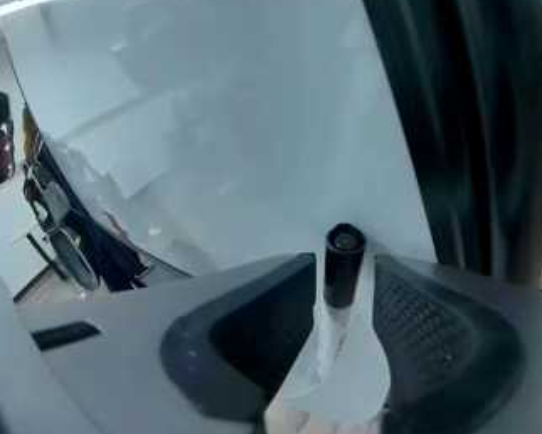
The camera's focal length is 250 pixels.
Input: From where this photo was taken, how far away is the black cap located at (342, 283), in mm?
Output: 122
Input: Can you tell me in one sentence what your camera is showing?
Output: A gripper with two dark pads is around a white marker-like object with a black cap, in front of a shiny pale surface.
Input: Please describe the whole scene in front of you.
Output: My gripper's two dark pads are at the bottom of the view, with a white, black-capped object that looks like a marker between them. Behind it is a large, glossy pale surface with faint reflections, and dark folded material hangs on the right. On the left, a cluttered background includes dark fabric-like items and a rounded object with a dark rim.
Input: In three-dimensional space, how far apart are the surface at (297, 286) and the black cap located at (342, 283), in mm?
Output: 28
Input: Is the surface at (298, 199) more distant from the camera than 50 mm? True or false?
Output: True
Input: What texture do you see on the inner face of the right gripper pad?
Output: A grid of small raised bumps
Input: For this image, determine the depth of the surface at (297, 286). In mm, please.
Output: 105
